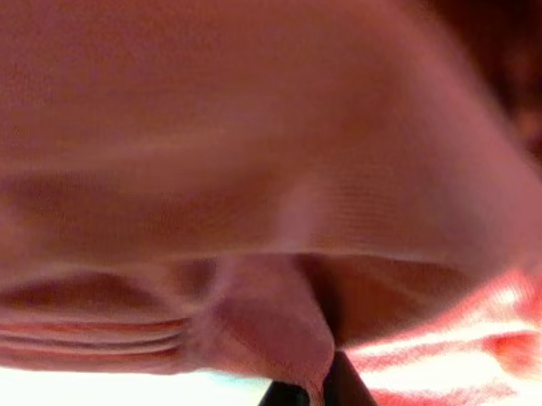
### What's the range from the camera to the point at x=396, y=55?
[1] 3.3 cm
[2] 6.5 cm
[2]

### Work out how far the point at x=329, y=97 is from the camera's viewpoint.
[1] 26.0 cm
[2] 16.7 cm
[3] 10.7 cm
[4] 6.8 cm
[4]

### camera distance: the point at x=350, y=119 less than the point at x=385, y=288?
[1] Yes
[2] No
[1]

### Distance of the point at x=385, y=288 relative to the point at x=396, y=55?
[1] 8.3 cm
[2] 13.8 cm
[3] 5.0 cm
[3]

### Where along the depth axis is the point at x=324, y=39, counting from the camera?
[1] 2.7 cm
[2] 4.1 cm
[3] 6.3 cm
[3]

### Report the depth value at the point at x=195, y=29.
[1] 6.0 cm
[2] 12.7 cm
[1]

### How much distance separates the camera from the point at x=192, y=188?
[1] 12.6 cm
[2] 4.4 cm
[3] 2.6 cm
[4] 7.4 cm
[4]

